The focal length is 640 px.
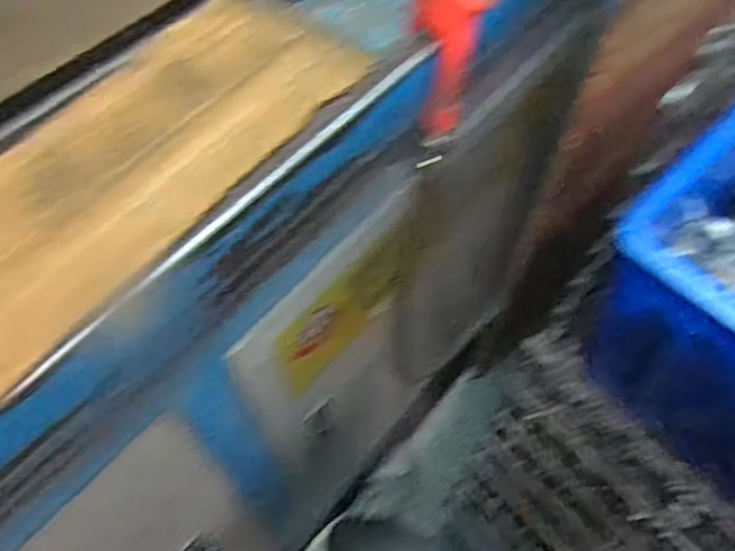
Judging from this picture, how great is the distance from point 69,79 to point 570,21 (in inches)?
17.64

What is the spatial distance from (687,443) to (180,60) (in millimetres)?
538

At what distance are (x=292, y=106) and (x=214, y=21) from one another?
4.10 inches

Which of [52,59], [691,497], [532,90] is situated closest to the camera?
[52,59]

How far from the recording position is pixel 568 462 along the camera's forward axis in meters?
0.683

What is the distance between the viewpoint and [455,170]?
0.716 m

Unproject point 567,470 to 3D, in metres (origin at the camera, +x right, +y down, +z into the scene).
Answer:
(0.219, 0.212, 0.687)

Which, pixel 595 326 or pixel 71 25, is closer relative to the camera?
pixel 71 25

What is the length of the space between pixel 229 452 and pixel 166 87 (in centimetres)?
29.7

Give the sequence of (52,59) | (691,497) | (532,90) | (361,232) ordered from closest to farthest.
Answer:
(52,59) → (361,232) → (691,497) → (532,90)

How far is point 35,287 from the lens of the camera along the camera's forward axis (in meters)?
0.361

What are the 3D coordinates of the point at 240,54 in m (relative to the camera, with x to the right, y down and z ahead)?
(-0.089, -0.157, 0.456)

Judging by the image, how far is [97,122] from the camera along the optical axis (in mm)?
417

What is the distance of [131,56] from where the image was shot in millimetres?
445

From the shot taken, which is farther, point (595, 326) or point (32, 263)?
point (595, 326)

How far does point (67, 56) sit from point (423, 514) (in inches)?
29.32

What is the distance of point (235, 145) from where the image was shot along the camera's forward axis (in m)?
0.407

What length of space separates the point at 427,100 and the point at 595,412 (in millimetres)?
374

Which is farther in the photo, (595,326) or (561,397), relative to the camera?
(561,397)

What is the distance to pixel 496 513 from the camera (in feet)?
2.617

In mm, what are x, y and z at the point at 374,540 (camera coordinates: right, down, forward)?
(13, 381, 921)

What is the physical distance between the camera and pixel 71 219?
381 mm

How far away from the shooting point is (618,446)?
25.09 inches
